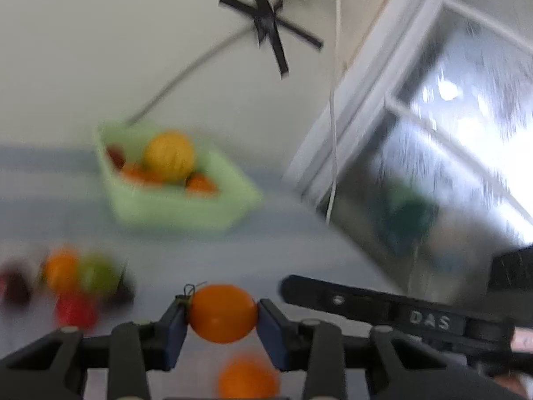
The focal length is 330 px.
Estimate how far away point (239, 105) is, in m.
0.520
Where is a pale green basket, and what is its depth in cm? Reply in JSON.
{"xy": [174, 210], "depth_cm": 31.0}
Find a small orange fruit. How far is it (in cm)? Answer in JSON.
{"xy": [220, 307], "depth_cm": 13.5}
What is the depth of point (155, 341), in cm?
9.7
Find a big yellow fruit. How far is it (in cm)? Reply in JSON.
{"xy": [170, 155], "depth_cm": 38.2}
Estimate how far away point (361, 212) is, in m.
0.661
